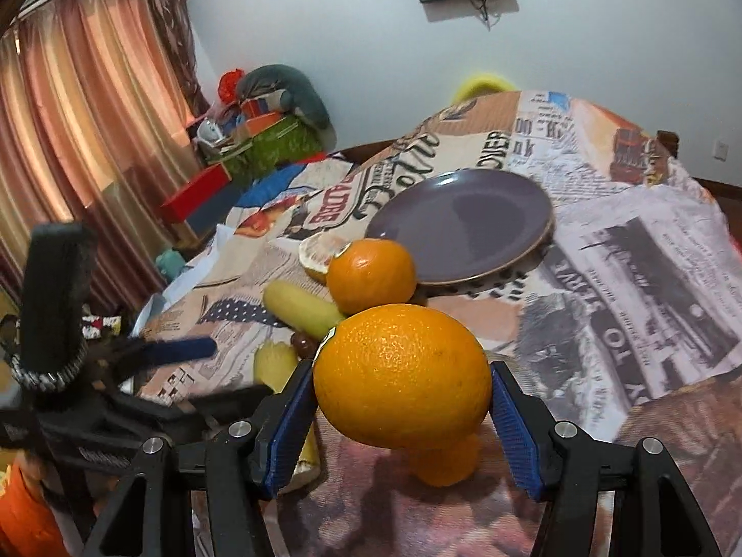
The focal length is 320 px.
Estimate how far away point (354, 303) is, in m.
0.216
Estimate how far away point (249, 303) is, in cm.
31.5
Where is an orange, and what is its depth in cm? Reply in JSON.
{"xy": [373, 272], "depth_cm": 21.1}
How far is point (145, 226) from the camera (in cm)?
134.2
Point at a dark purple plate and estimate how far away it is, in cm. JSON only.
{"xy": [464, 223], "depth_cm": 32.0}
